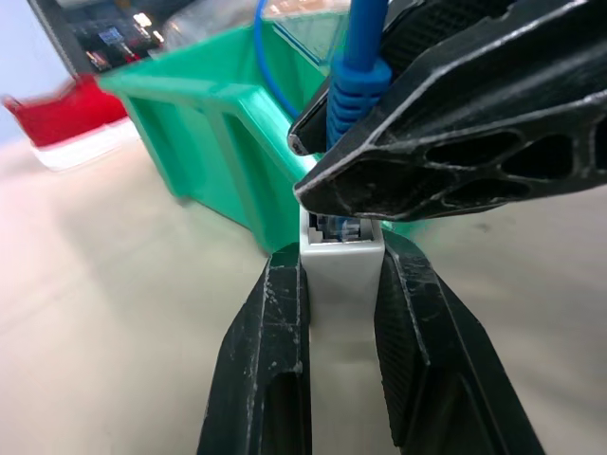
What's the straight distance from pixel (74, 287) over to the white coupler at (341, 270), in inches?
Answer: 6.9 inches
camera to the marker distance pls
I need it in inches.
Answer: Marker not found
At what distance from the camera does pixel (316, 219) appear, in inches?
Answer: 3.3 inches
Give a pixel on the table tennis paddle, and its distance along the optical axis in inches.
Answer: Not found
